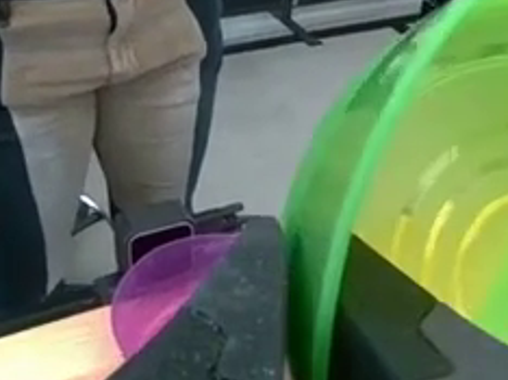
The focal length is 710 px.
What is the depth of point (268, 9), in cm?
235.0
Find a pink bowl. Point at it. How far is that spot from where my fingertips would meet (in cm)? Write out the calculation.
Where the fingertips would meet: at (278, 246), depth ≈ 10.9 cm
Pink bowl: at (157, 285), depth ≈ 43.4 cm
Forward = object depth − fingertip depth = 43.4 − 10.9 = 32.5 cm
Right of the fingertips ≈ -4.3 cm
Down from the fingertips ≈ 7.9 cm
Distance = √(forward² + right² + down²) = √(32.5² + (-4.3)² + 7.9²) = 33.7 cm
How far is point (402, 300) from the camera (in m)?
0.07
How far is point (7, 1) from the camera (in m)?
0.67
